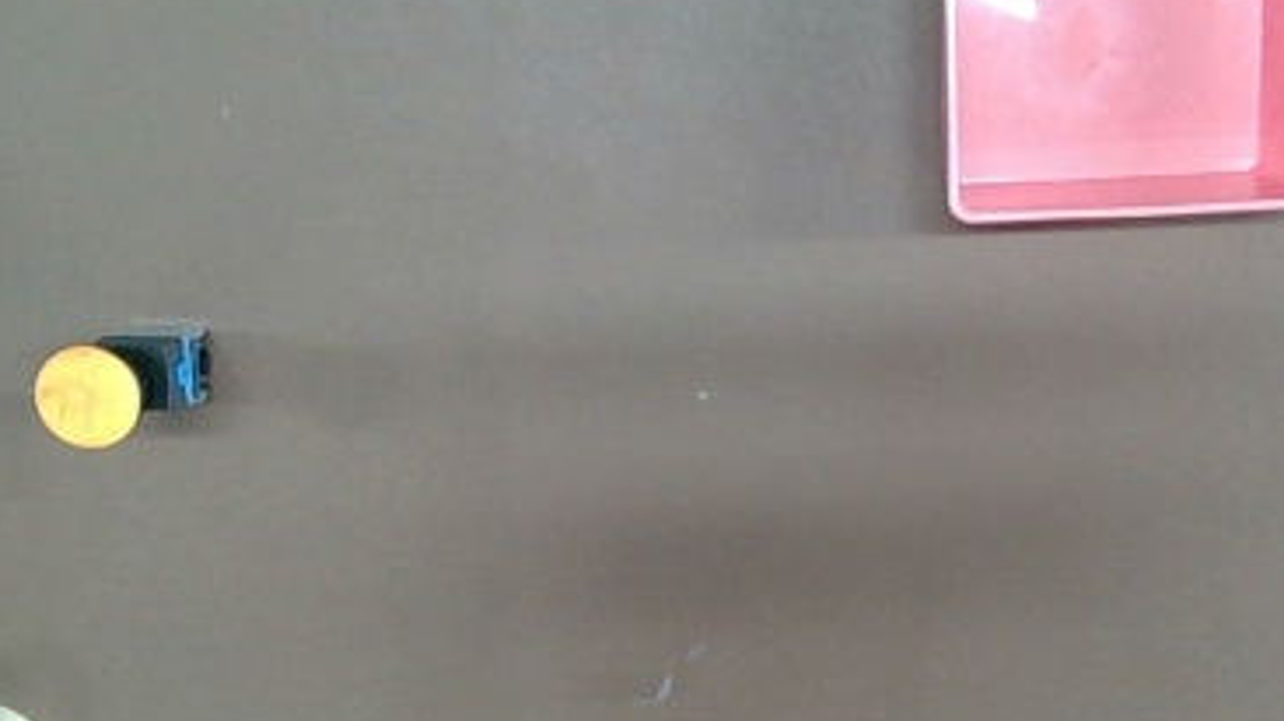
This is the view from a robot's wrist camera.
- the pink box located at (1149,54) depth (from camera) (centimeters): 54.6
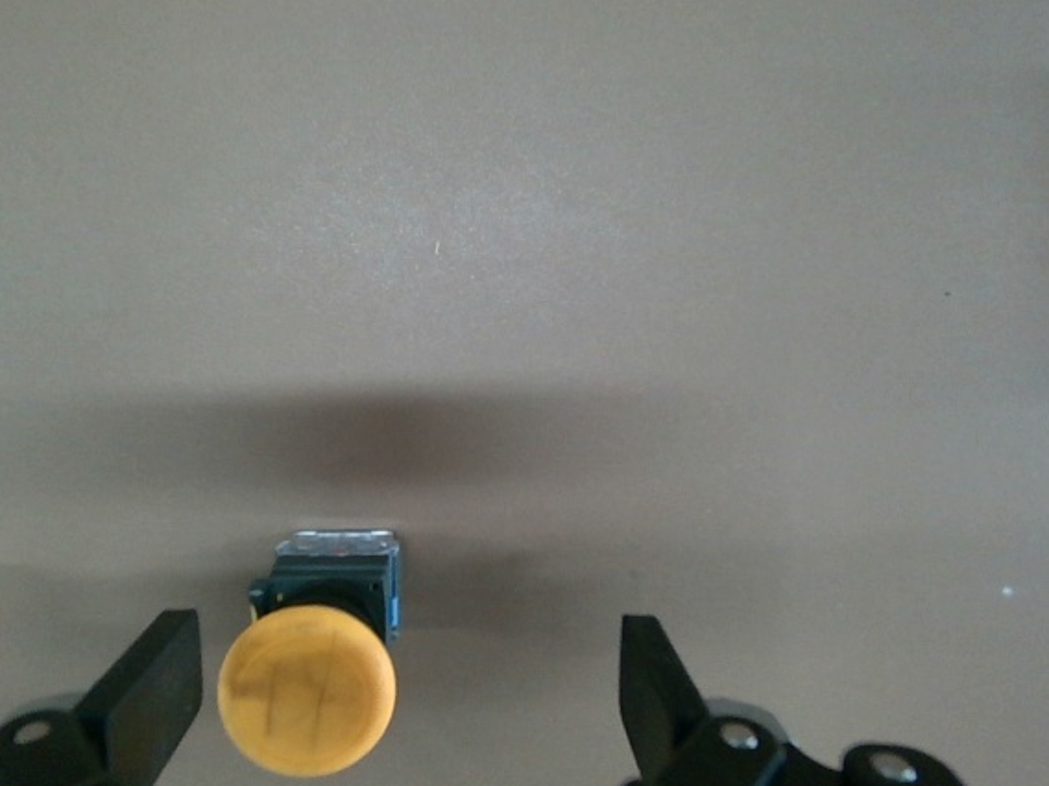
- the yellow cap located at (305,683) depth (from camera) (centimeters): 15.4
